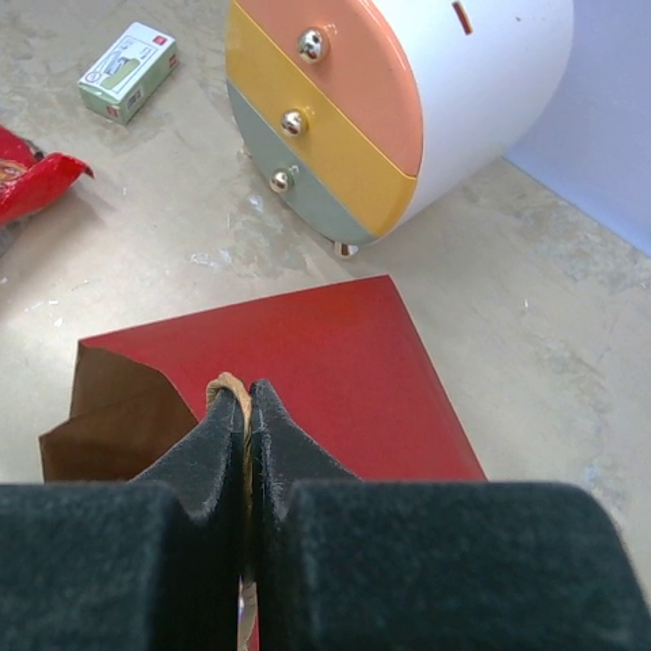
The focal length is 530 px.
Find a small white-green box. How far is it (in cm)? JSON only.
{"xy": [139, 61], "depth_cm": 57.4}
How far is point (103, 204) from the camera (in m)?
0.551
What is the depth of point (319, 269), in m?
0.542
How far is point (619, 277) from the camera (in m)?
0.565
